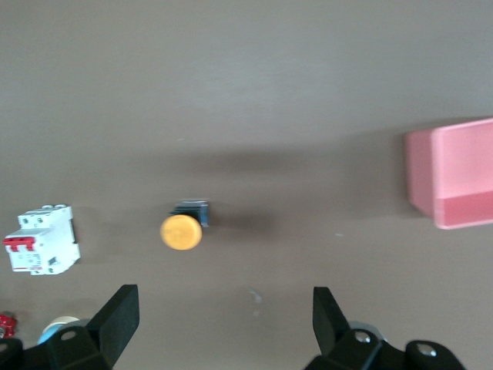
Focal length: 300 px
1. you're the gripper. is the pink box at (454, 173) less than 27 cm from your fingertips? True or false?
False.
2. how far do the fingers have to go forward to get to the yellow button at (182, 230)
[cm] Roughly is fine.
15 cm.
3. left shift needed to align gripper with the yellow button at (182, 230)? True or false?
True.
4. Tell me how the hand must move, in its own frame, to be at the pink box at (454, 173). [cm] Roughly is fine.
Right 27 cm, up 5 cm, forward 21 cm.
